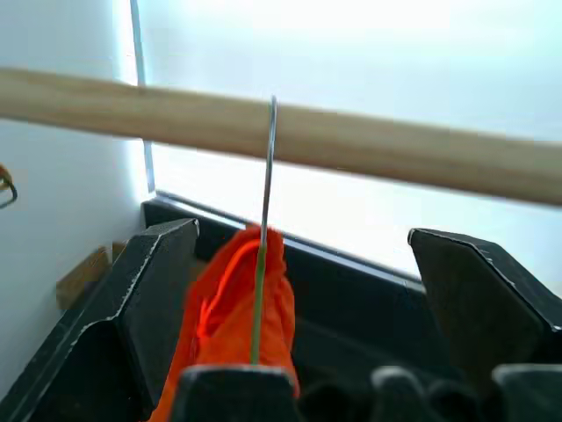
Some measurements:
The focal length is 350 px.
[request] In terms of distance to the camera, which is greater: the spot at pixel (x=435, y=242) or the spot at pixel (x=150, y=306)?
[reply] the spot at pixel (x=435, y=242)
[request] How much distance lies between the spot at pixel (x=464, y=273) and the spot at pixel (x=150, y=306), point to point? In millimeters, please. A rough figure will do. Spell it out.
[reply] sixty-nine millimetres
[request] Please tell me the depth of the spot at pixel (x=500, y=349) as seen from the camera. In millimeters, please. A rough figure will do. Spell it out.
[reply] sixty-eight millimetres
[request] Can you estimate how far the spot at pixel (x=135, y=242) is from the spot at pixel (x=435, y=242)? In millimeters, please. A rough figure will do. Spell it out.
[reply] seventy-six millimetres
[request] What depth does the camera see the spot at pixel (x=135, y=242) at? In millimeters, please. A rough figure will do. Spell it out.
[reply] seventy-seven millimetres
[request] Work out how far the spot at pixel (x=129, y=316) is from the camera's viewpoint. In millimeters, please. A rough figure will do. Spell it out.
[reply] sixty-one millimetres
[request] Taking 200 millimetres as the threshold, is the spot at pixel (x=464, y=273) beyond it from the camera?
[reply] no
